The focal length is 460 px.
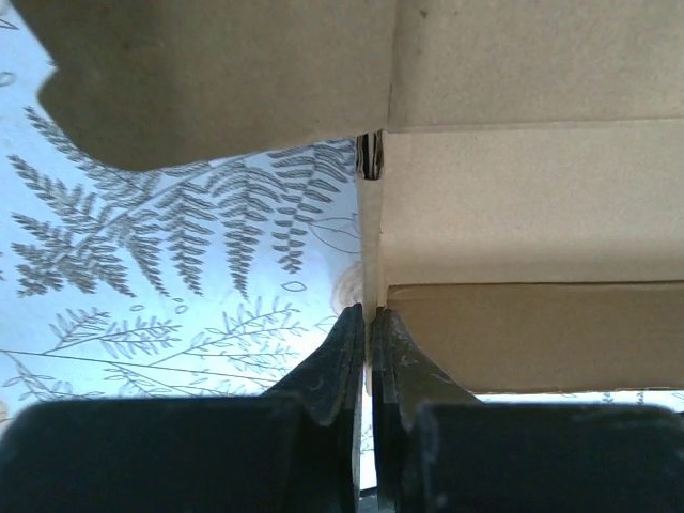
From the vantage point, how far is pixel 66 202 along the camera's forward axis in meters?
0.171

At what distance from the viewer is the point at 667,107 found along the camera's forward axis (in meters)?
0.097

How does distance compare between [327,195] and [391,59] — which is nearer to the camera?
[391,59]

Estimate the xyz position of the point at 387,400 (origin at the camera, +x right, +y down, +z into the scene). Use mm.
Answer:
(7, 23, 74)

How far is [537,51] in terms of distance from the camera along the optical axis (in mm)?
90

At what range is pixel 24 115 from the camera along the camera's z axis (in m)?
0.158

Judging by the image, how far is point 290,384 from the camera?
8.4cm

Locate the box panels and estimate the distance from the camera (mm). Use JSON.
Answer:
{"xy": [589, 214], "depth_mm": 164}

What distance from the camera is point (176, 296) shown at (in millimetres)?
189

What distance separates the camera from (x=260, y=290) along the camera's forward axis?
0.190 meters

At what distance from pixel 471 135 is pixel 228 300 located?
0.375 feet

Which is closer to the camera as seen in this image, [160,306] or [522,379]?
[522,379]

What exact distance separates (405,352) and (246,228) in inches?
3.89

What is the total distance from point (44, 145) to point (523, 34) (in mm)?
154

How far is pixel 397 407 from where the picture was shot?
0.067 m

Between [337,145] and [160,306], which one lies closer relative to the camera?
[337,145]

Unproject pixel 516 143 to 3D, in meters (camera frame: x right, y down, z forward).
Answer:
(0.059, -0.038, 0.150)

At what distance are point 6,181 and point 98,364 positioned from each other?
8.0cm
